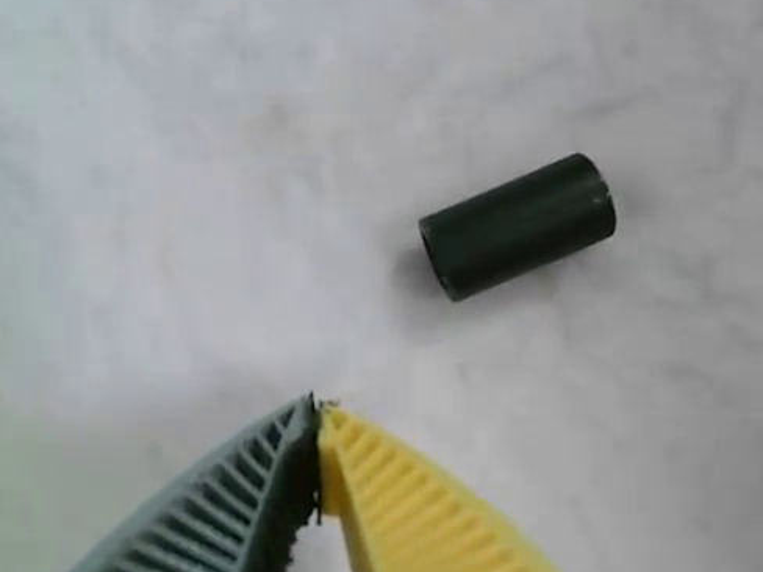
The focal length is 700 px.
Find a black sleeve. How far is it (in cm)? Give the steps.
Pixel: (519, 225)
Edges: (430, 264), (609, 188)
Size in the image = sqrt((609 - 430)^2 + (264 - 188)^2) = 194 px
True size ≈ 3.6 cm
Depth = focal length * true size / size in the image = 700 * 3.6 / 194 = 13.0 cm
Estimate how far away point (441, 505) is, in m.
0.095
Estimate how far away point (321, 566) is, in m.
0.137
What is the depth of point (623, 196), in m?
0.147
